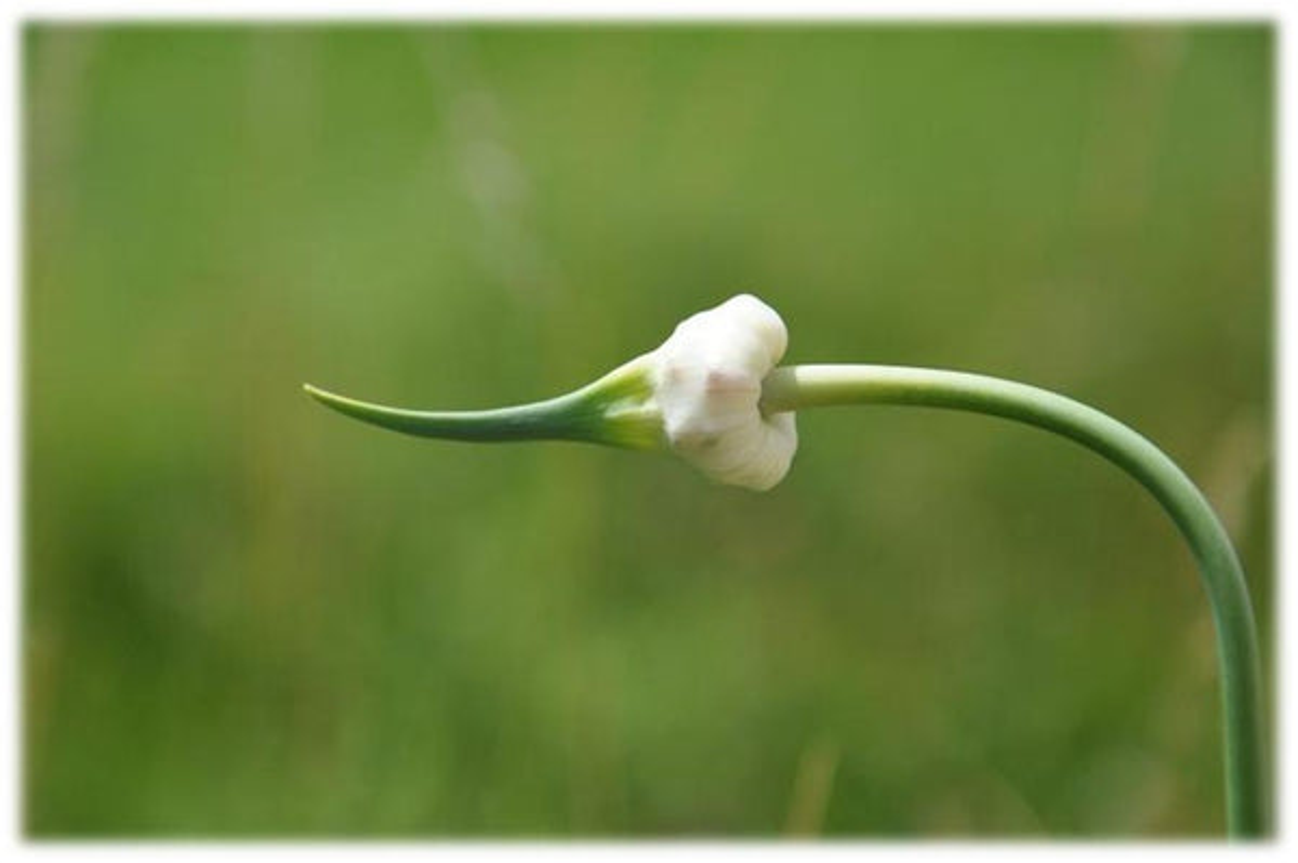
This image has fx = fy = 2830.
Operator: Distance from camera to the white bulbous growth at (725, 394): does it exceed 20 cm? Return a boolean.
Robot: true
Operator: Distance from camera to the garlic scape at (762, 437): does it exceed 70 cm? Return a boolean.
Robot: false
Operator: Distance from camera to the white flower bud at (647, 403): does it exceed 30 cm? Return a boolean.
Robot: true
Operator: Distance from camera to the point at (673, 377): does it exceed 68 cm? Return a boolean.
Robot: false
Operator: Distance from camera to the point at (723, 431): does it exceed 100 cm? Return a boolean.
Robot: false
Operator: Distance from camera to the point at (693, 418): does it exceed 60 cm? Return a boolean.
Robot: false
